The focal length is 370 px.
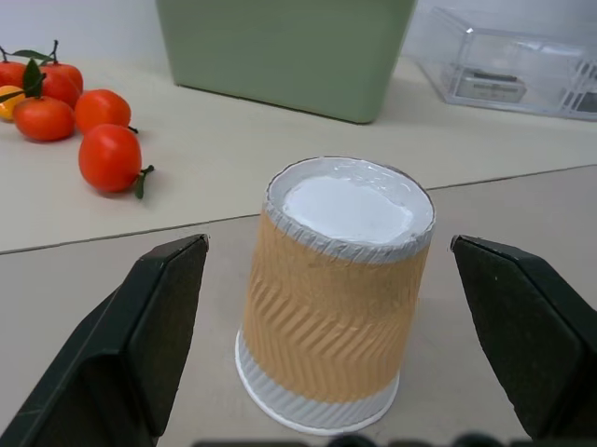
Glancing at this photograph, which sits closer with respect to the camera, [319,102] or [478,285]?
[478,285]

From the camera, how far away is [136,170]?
0.826ft

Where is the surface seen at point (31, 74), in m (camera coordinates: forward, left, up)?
(0.302, 0.221, 0.125)

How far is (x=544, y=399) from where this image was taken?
66 millimetres

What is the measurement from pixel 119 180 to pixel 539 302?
0.24 m

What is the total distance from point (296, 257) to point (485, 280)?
5.2 cm

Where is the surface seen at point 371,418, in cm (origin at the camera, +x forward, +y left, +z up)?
(15.0, -3.0, -8.0)

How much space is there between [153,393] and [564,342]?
0.07 m

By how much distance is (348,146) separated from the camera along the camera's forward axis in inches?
14.25

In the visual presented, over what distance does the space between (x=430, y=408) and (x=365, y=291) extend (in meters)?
0.08

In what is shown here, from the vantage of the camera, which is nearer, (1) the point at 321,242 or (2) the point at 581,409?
(2) the point at 581,409

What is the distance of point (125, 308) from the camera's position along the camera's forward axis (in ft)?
0.21

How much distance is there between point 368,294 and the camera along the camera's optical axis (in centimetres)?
11.3

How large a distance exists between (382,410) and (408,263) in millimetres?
77

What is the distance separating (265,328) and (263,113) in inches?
12.44

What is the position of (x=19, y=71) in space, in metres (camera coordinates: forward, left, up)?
(0.315, 0.241, 0.133)

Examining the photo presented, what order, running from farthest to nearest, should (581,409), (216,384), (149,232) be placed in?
(149,232) → (216,384) → (581,409)

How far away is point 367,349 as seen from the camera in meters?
0.12

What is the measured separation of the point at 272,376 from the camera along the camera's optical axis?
139 mm

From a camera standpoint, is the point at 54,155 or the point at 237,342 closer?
the point at 237,342

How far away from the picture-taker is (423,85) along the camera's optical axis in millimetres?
553

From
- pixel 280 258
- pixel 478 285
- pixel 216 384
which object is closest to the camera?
pixel 478 285

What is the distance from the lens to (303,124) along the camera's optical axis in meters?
0.39
